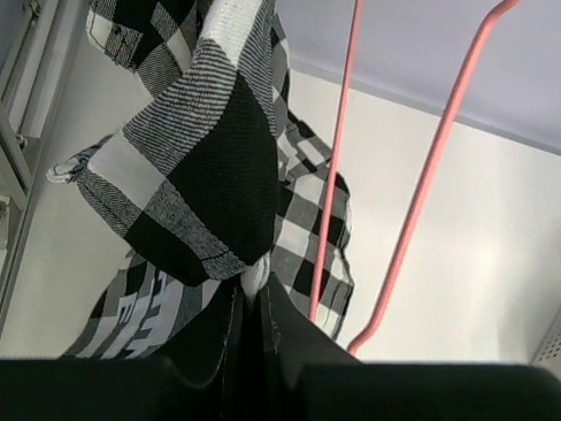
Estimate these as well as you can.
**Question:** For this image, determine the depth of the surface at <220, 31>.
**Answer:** 10.4 cm

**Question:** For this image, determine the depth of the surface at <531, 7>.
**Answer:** 54.6 cm

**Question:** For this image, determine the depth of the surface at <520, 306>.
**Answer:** 66.3 cm

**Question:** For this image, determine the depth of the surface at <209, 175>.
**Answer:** 11.5 cm

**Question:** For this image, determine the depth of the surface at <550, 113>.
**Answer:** 73.6 cm

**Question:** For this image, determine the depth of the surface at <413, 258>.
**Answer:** 62.1 cm

